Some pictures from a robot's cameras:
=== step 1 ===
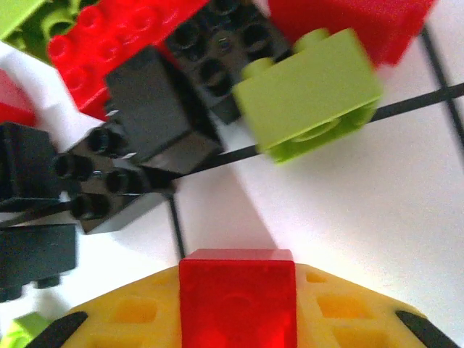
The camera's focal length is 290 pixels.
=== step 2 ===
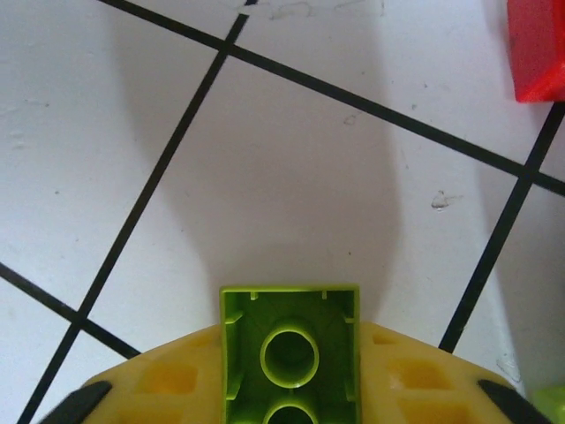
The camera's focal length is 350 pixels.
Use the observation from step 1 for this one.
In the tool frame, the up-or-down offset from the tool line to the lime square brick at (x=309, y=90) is 60 mm up.
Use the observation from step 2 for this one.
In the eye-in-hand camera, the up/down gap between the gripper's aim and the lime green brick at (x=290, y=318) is 12 mm up.
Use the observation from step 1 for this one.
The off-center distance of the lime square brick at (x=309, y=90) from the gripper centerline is 17 mm right.
